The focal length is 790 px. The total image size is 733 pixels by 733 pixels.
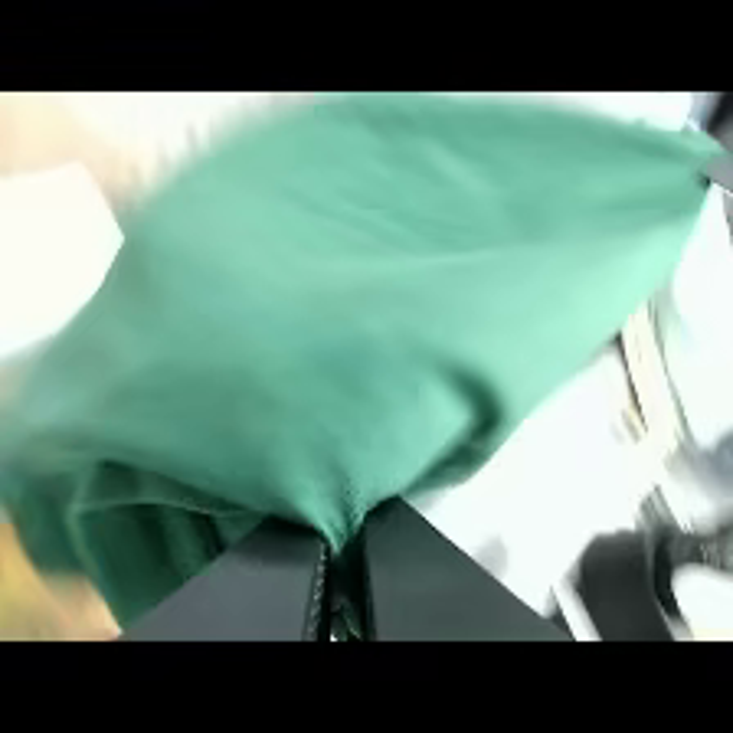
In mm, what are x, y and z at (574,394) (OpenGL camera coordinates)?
(235, -16, -795)

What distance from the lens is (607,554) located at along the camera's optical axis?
2.265 ft

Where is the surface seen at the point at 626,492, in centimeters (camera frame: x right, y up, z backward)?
(28.5, -11.4, -78.6)

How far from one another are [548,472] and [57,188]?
50.0cm

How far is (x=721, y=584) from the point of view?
0.613m

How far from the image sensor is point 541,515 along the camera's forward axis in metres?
0.724

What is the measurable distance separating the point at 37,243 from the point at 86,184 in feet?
0.171

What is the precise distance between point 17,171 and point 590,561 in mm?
554

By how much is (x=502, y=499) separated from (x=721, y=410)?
1.116 ft

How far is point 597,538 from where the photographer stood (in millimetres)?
714

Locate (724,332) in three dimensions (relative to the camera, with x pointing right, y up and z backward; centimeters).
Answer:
(41.5, 5.1, -85.1)

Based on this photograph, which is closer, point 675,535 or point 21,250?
point 21,250

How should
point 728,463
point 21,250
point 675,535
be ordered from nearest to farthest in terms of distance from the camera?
point 21,250, point 675,535, point 728,463

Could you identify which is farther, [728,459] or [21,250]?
[728,459]

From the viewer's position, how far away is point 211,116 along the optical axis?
54.8 cm

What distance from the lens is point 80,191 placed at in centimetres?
47.8

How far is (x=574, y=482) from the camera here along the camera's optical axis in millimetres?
768

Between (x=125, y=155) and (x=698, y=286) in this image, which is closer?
(x=125, y=155)

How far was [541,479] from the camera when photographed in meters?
0.735

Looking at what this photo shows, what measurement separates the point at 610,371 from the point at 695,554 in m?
0.260

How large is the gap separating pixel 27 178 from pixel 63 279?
6.3 centimetres

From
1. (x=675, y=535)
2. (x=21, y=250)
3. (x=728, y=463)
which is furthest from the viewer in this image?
(x=728, y=463)

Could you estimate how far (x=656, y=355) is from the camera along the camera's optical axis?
2.804 feet
